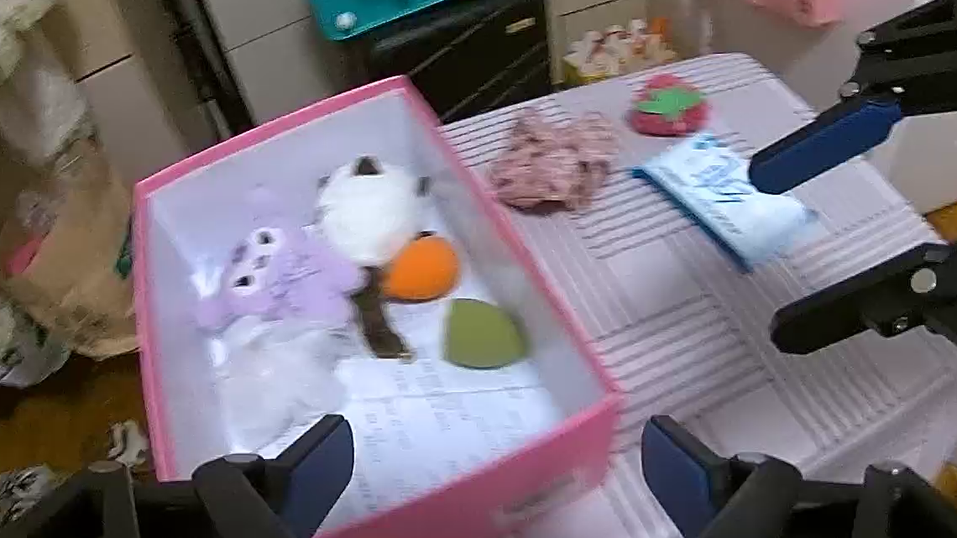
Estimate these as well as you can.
(1) Find an orange ball and give the pixel.
Solution: (422,271)
(2) Locate a purple plush and estimate the distance from the camera (centimeters).
Solution: (284,284), 38.1 centimeters
(3) Locate a white round plush and estimate the distance from the camera (centimeters).
Solution: (363,208), 40.3 centimeters
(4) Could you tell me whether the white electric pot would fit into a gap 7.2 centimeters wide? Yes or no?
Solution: There isn't a white electric pot in this view.
